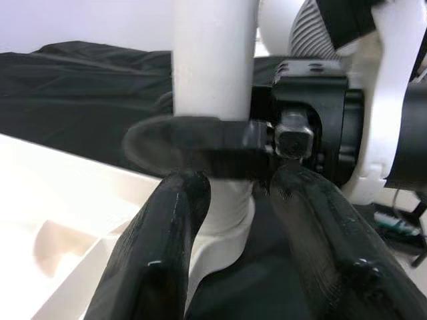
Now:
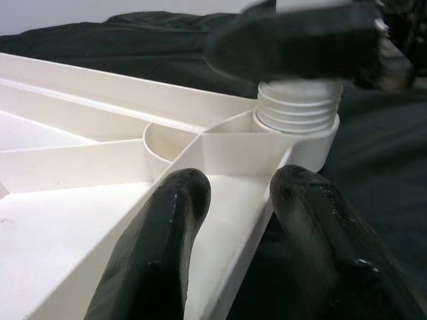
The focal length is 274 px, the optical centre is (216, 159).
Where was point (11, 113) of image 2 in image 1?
out of view
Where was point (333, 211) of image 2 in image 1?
on the gripper
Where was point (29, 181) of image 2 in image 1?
out of view
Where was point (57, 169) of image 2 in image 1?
out of view
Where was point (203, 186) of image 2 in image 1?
on the gripper
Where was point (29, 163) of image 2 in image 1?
out of view
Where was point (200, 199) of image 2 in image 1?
on the gripper
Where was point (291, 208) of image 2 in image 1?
on the gripper
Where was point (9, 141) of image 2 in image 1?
out of view
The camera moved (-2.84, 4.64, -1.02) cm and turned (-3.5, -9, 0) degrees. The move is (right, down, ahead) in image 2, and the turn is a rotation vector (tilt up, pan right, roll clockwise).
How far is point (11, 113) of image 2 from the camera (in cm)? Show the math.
Match in image 1: out of view, so can't triangulate
Depth ≈ 25.9 cm
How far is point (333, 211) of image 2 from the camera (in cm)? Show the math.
Match in image 1: it moves with the camera, so can't triangulate
Depth ≈ 6.5 cm
